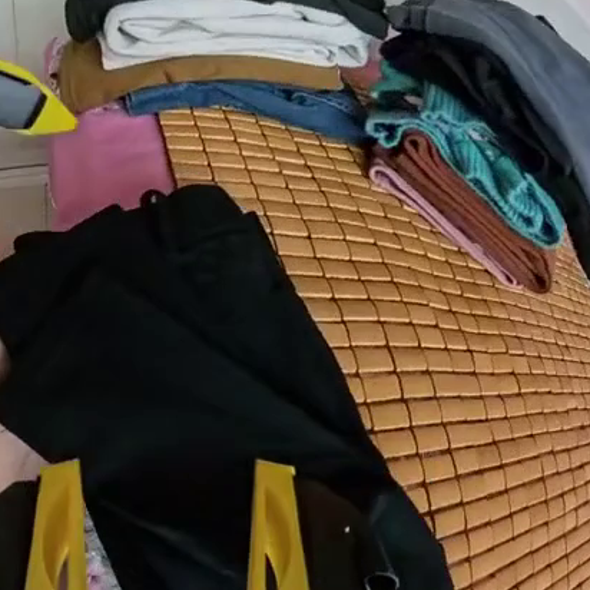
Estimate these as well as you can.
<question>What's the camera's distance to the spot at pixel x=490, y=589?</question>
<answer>Maybe 10.6in.</answer>
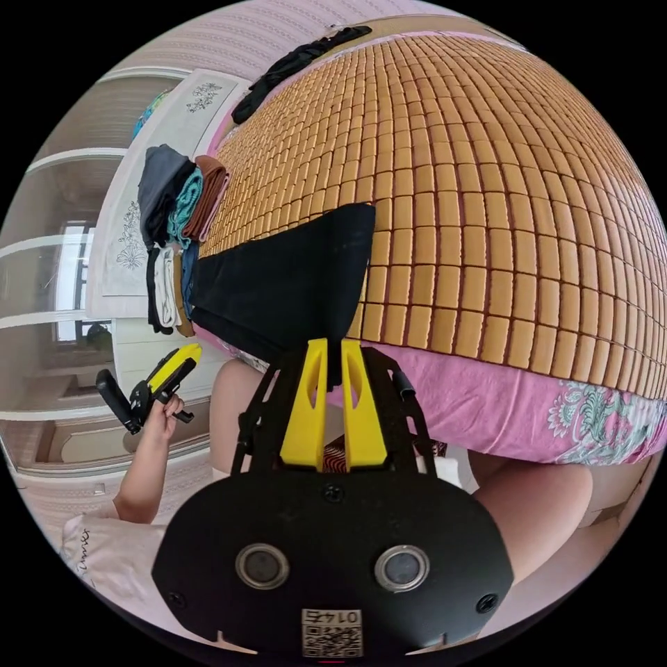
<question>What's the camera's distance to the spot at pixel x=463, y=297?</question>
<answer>Maybe 5.3in.</answer>
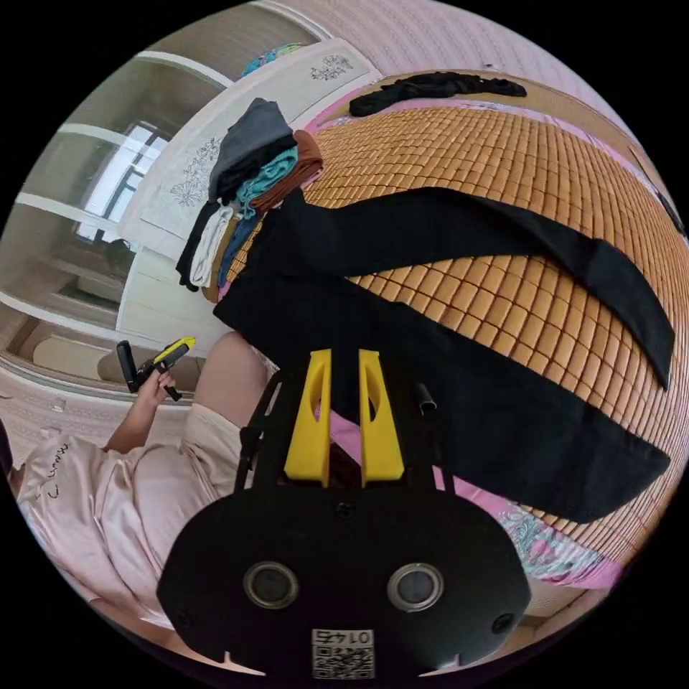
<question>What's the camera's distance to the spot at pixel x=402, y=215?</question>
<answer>Maybe 10.1in.</answer>
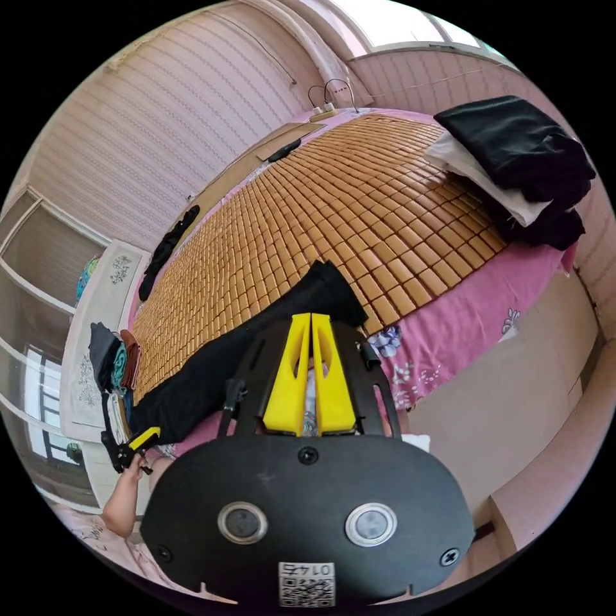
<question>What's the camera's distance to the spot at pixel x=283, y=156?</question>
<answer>Maybe 21.3in.</answer>
